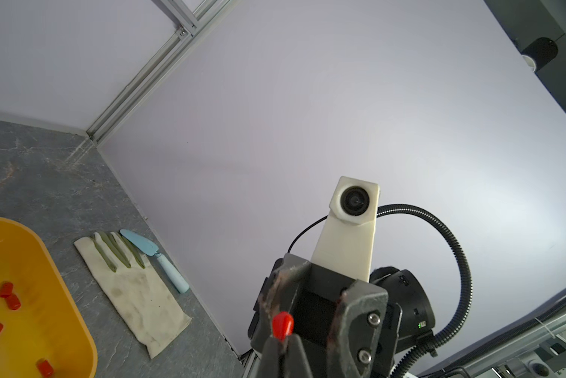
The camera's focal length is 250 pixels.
- Would you mind estimating how wide the cloth at (129, 281) is?
- ~4.5 inches
- Depth of the bare screw at (364, 356) from the viewer?
- ~5.1 inches
- Determine the length of the cloth at (129, 281).
- ~10.0 inches
